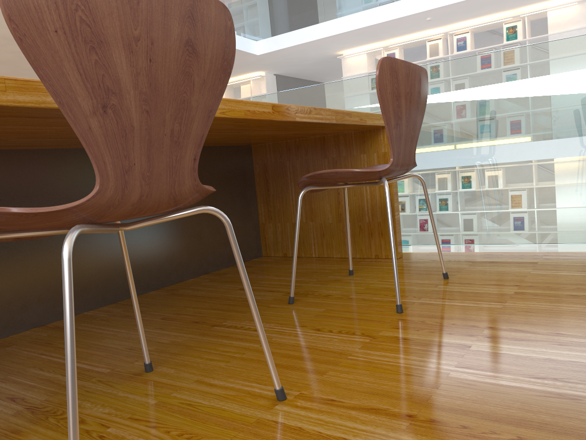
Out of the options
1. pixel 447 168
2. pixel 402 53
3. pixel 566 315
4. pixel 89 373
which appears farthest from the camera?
pixel 402 53

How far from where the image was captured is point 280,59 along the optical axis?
868 centimetres

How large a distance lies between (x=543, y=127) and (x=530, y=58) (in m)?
0.26

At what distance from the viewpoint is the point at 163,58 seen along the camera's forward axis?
2.34ft

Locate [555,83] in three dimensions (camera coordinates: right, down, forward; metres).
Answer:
(0.98, -0.51, 1.90)

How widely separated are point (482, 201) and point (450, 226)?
17cm

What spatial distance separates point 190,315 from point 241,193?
969 mm

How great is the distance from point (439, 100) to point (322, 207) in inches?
26.8

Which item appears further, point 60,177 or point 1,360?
point 60,177

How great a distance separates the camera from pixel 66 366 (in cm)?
60

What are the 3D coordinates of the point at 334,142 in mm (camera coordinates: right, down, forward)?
(183, -343, 2244)

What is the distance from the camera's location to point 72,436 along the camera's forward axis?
594 millimetres

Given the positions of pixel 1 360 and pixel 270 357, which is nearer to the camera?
pixel 270 357

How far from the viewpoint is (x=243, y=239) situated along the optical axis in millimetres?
2434

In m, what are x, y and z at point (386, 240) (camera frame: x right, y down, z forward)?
(0.40, 0.09, 2.17)

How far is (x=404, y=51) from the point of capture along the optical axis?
407 inches

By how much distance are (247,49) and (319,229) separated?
20.9 feet

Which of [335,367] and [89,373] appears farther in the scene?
[89,373]

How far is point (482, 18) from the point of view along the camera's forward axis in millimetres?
7306

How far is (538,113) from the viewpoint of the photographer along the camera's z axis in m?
1.94

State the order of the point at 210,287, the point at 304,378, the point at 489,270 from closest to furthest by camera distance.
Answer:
the point at 304,378 < the point at 489,270 < the point at 210,287

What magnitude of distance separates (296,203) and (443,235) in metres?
0.68

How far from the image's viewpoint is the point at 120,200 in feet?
2.28
